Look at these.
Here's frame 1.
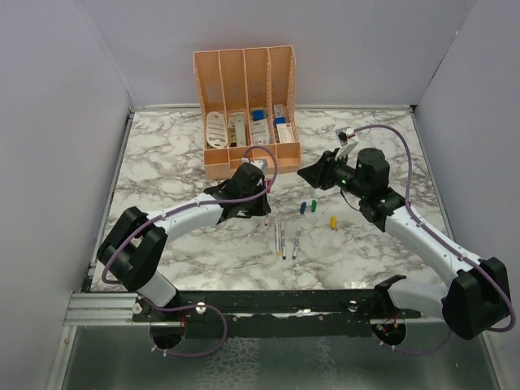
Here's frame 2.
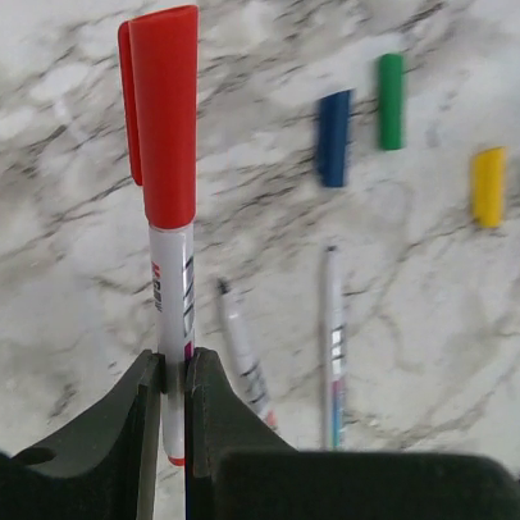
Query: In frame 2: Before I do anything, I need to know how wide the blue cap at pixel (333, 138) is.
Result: roughly 0.5 in
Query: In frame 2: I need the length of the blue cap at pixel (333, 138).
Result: roughly 1.6 in
